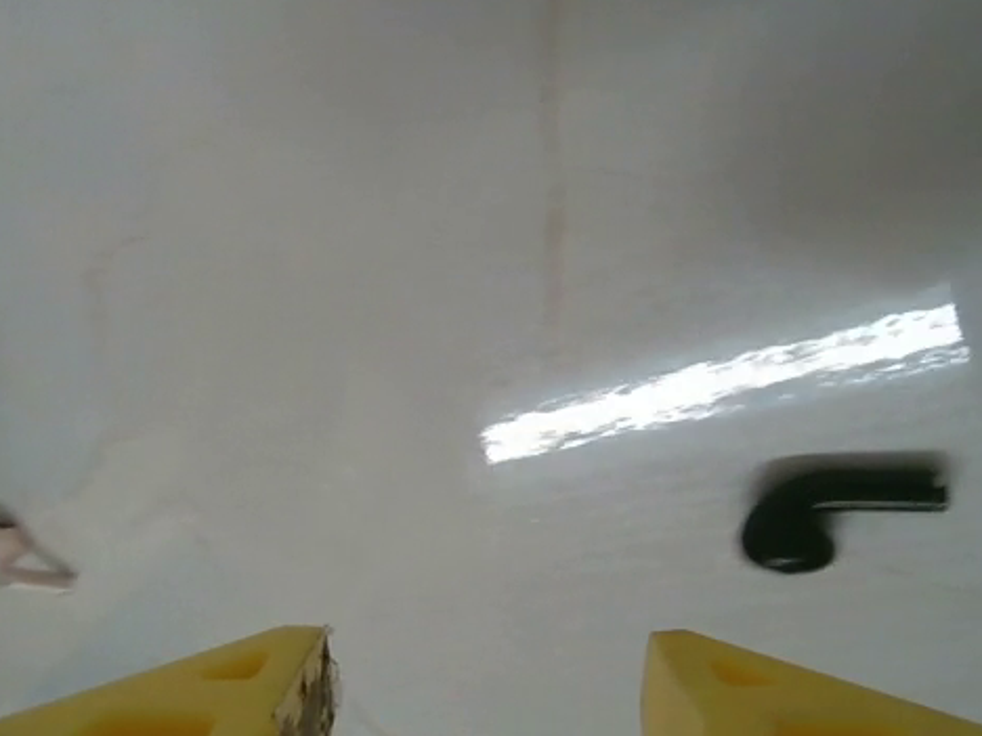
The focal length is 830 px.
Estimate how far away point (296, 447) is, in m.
0.181
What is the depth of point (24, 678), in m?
0.321
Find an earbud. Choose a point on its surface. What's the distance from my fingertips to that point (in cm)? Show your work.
Where the fingertips would meet: pixel (488, 665), depth ≈ 9.4 cm
Earbud: pixel (827, 508), depth ≈ 13.2 cm
Ahead = object depth - fingertip depth = 13.2 - 9.4 = 3.8 cm
Right of the fingertips ≈ 5.5 cm
Down from the fingertips ≈ -1.2 cm
Distance = √(ahead² + right² + down²) = √(3.8² + 5.5² + (-1.2)²) = 6.8 cm
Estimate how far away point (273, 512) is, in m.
0.197
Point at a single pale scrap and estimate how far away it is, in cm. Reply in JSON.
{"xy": [19, 556], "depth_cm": 25.3}
